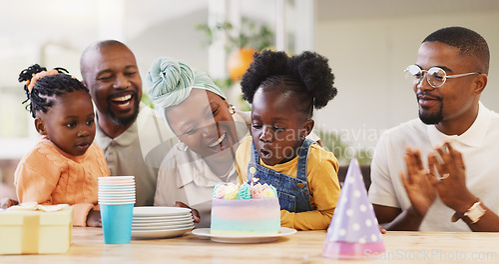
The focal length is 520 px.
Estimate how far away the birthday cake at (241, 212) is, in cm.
127.1
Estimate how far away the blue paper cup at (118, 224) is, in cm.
127.3
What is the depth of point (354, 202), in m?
1.061
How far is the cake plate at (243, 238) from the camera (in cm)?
126.5
